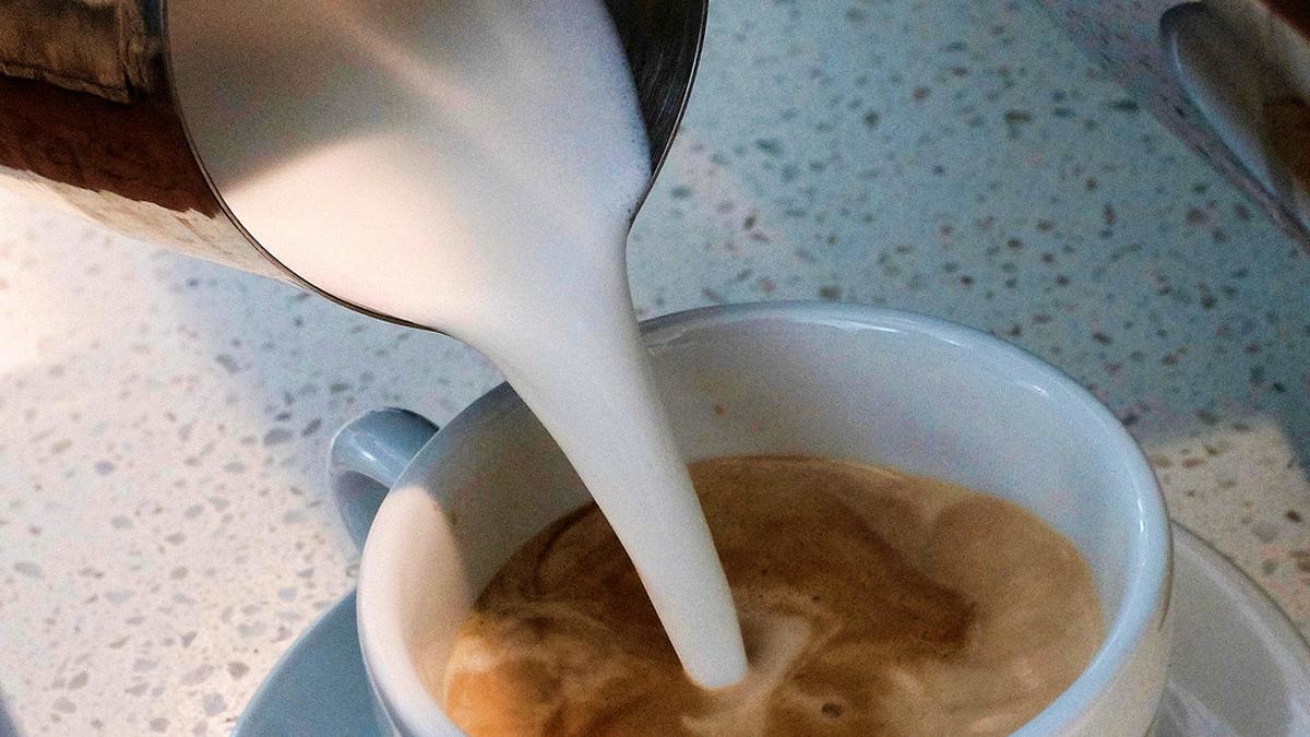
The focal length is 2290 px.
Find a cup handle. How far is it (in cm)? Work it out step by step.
Position in the image: (372, 463)
Edges: (342, 521), (402, 409)
Size in pixels = √((402 - 342)² + (521 - 409)²) = 127 px
Actual size ≈ 1.7 cm
Distance from the camera = focal length · actual size / size in pixels = 2290 · 1.7 / 127 = 30.7 cm
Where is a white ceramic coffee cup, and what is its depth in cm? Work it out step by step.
Position in the image: (765, 408)
Edges: (340, 500), (1145, 461)
Size in pixels = √((1145 - 340)² + (500 - 461)²) = 806 px
Actual size ≈ 10.2 cm
Distance from the camera = focal length · actual size / size in pixels = 2290 · 10.2 / 806 = 29.0 cm
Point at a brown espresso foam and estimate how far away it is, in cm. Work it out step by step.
Position in the image: (804, 608)
Edges: (437, 666), (1092, 587)
Size in pixels = √((1092 - 437)² + (666 - 587)²) = 660 px
Actual size ≈ 8.3 cm
Distance from the camera = focal length · actual size / size in pixels = 2290 · 8.3 / 660 = 28.8 cm
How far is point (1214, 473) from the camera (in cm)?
34.2
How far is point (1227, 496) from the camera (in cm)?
33.8
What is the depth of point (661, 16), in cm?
29.0
